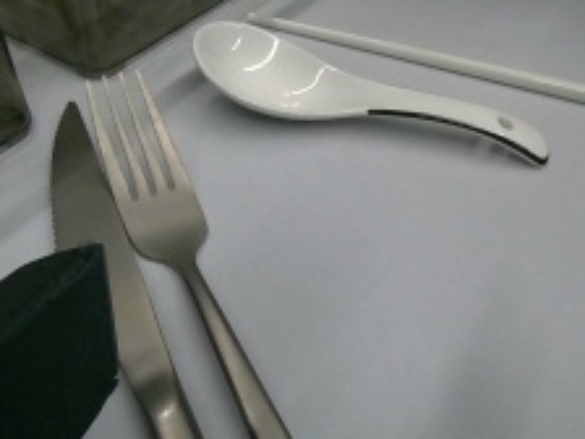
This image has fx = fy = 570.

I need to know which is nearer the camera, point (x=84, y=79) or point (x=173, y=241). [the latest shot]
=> point (x=173, y=241)
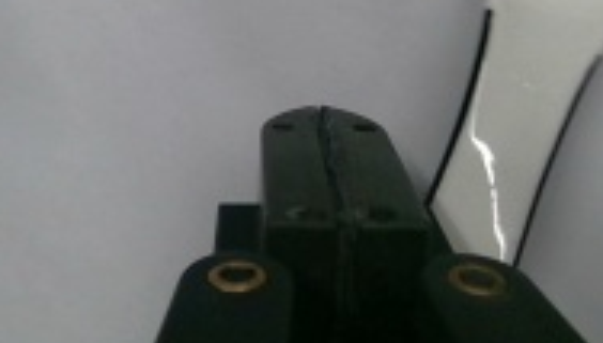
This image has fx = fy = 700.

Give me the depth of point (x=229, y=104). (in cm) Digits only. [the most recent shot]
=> 12.0
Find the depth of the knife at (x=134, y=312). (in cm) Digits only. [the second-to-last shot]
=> 15.6
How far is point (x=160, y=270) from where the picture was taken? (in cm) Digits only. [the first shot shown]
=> 16.9
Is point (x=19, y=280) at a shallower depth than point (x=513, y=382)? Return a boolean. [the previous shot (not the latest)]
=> true
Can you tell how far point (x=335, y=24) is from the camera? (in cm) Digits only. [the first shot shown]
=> 26.2
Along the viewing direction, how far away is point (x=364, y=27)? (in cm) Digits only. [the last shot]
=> 12.5
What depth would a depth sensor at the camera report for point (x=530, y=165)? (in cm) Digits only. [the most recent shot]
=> 11.7
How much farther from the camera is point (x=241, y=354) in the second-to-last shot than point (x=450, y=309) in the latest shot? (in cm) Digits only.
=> 8.4
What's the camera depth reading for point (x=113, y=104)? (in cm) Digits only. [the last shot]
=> 11.9
